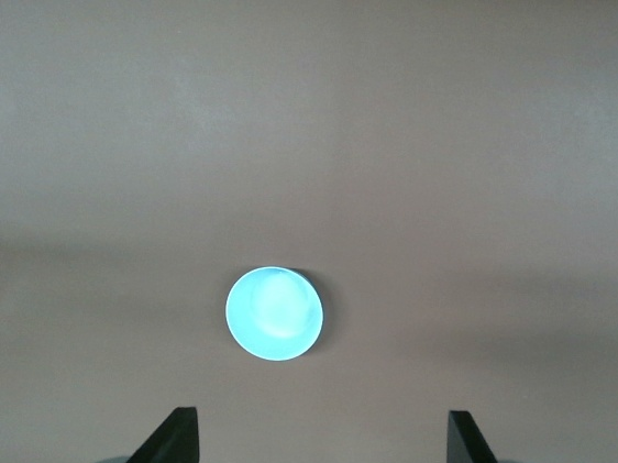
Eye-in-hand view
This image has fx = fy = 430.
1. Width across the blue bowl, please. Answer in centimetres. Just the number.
12.1
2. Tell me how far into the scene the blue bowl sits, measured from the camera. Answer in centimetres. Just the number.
55.8
